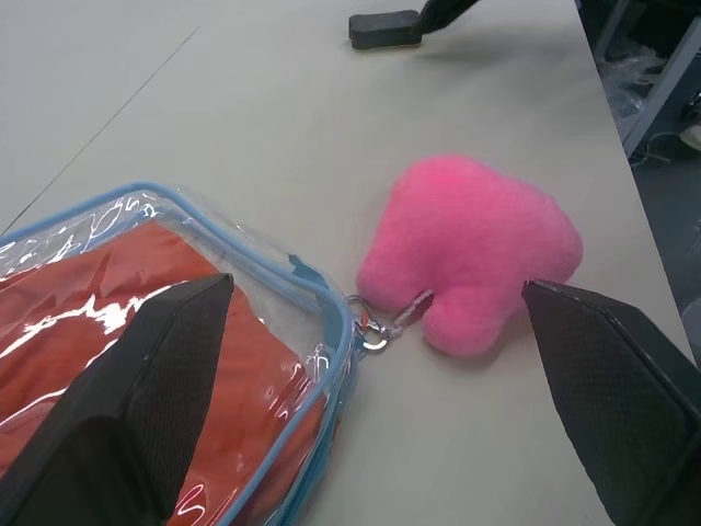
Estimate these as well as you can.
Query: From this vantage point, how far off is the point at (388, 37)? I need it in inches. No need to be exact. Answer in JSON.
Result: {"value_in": 16}
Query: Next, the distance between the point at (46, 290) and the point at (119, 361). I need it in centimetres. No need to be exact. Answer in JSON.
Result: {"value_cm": 19}
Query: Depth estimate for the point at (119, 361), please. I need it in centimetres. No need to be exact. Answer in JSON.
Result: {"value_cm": 6}
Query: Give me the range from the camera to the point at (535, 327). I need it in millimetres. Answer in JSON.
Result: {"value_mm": 99}
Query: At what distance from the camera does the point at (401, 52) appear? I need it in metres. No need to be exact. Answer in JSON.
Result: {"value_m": 0.42}
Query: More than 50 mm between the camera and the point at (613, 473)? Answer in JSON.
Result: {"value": true}
